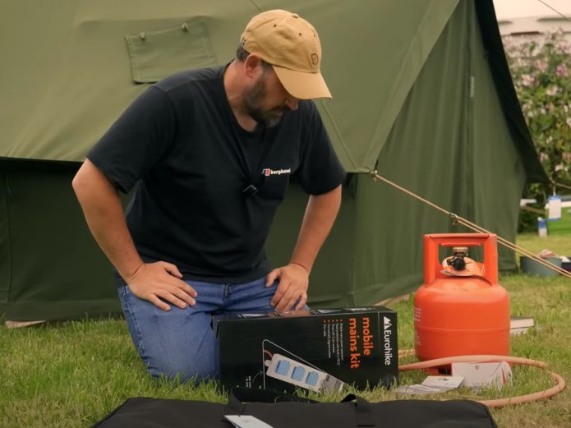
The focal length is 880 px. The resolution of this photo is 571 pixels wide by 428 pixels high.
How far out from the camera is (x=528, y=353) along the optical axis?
118 inches

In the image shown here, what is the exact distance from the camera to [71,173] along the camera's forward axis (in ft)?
11.7

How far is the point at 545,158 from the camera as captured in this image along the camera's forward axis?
8.60 m

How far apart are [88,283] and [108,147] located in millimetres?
1375

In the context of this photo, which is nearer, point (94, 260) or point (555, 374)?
point (555, 374)

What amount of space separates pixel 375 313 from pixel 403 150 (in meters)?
1.94

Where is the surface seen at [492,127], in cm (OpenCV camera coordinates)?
(127, -53, 539)

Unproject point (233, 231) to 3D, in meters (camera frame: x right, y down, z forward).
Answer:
(-0.16, 0.05, 2.68)

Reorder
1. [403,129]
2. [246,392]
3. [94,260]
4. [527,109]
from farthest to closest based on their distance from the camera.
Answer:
1. [527,109]
2. [403,129]
3. [94,260]
4. [246,392]

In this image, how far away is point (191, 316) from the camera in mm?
2626

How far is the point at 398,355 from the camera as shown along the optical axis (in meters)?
2.92

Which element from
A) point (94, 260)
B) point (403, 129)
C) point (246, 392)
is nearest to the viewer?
point (246, 392)

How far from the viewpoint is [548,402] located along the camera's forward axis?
7.85 ft

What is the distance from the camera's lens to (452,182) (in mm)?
4953

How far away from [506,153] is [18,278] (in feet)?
10.7

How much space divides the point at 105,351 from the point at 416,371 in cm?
106

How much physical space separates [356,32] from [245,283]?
1.80 meters

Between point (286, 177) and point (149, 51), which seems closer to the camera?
point (286, 177)

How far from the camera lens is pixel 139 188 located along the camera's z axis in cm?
273

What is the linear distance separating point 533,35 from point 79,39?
22.9 ft

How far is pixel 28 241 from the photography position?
11.9ft

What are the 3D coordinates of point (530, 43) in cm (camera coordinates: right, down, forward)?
(257, -179, 922)

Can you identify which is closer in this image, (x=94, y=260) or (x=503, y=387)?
(x=503, y=387)
